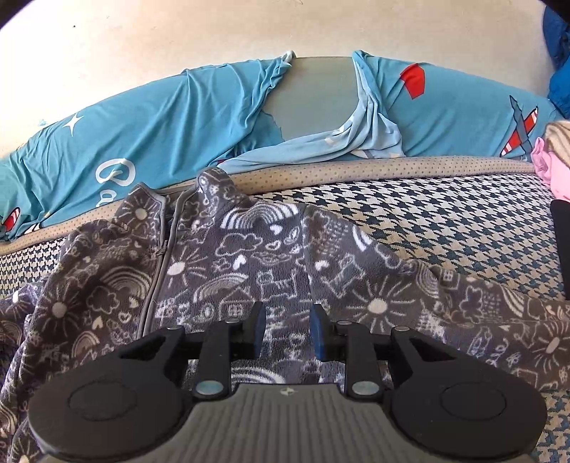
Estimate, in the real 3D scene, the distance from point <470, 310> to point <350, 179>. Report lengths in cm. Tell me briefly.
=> About 22.6 centimetres.
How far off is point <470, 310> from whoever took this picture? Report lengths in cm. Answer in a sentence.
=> The camera is 18.7 centimetres from point <470, 310>.
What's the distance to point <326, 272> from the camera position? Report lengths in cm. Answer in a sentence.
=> The depth is 22.0 centimetres.
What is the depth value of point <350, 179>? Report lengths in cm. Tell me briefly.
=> About 34.2 centimetres.
